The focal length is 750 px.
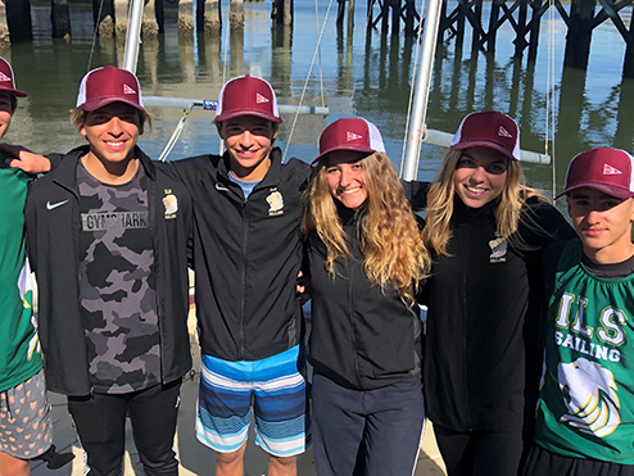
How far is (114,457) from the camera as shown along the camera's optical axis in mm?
2498

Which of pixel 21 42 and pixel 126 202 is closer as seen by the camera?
pixel 126 202

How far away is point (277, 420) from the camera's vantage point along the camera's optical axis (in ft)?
8.51

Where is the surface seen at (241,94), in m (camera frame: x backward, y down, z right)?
(-2.42, -0.46, -0.24)

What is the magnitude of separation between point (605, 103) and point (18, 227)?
1969cm

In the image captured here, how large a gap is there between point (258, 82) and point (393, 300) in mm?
839

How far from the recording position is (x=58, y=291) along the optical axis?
7.43 ft

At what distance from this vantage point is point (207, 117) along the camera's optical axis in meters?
16.9

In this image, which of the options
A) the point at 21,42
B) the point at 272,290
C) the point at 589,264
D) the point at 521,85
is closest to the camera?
the point at 589,264

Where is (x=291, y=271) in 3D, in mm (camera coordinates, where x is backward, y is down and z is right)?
(-2494, 112, -85)

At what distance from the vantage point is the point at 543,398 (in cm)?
220

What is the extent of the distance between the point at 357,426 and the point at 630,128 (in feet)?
53.6

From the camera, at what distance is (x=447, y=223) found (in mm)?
2298

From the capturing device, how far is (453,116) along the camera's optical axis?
18790 millimetres

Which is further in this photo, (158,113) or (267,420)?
(158,113)

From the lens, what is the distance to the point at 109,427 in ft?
7.93

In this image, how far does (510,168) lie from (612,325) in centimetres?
54

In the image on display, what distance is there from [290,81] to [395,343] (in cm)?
2078

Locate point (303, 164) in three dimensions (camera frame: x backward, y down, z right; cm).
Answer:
(-266, -26, -5)

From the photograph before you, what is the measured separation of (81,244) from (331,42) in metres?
33.8

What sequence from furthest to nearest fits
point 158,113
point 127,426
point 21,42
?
point 21,42, point 158,113, point 127,426

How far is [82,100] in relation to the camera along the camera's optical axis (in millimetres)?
2291

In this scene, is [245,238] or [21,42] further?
[21,42]
